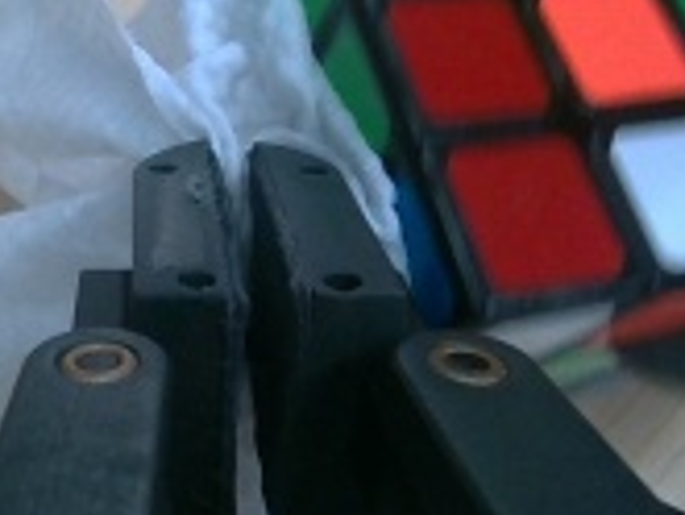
Going straight from the spot at (604, 234) to the crumpled white wipe at pixel (97, 130) covers 5.4 centimeters.
Along the camera's viewing axis, the spot at (350, 47) is 9.9 centimeters out.
The actual distance between the spot at (276, 114) and the spot at (471, 326) is close to 3.0 centimeters.
Relative to the camera, the crumpled white wipe at pixel (97, 130) sits at a depth of 10.1 centimeters.
Seen from the camera, the spot at (471, 259) lies at a depth of 8.6 centimeters.
Measured in 3D, the distance from the spot at (471, 259) to the spot at (628, 321) is 2.4 centimeters.
